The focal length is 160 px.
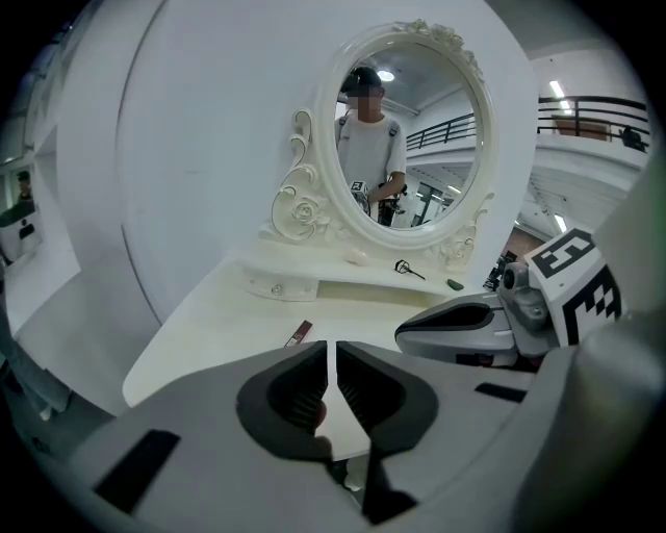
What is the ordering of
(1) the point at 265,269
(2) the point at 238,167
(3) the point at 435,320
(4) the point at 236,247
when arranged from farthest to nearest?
(4) the point at 236,247 > (2) the point at 238,167 > (1) the point at 265,269 > (3) the point at 435,320

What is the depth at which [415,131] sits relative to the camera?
375.6 cm

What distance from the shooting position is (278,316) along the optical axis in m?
0.312

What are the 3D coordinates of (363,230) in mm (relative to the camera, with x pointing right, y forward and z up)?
(79, 397, 92)

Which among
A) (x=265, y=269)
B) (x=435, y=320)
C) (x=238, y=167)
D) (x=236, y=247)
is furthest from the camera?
(x=236, y=247)

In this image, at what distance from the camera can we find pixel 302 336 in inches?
10.28

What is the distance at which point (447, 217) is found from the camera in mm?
411

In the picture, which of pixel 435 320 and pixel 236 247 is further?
pixel 236 247

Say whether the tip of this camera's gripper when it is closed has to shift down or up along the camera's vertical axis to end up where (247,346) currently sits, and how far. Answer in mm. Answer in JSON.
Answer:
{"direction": "down", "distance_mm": 86}

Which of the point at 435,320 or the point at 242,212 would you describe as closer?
the point at 435,320

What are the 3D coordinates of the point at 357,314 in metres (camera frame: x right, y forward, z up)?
(0.059, 0.370, -0.119)

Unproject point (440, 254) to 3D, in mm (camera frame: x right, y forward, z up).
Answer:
(356, 461, 39)

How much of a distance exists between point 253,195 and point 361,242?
315mm

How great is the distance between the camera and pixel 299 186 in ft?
1.124

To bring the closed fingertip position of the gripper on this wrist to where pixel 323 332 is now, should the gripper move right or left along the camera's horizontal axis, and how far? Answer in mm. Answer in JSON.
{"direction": "left", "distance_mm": 28}

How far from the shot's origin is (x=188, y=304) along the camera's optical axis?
0.872 feet

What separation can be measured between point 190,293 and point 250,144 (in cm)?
39.0

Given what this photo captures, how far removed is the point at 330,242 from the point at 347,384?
0.358 m

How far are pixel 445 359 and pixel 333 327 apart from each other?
0.812 feet

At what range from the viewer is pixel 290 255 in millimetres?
366

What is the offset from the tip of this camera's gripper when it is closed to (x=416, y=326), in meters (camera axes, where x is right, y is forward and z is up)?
(0.075, 0.029, -0.006)

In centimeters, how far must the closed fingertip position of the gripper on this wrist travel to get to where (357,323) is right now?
25.4

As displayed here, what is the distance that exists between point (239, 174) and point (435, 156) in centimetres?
507.0

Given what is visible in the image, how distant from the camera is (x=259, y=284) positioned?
1.069 feet

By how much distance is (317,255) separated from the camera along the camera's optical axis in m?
0.394

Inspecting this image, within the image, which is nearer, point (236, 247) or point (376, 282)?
point (376, 282)

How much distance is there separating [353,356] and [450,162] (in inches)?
188.94
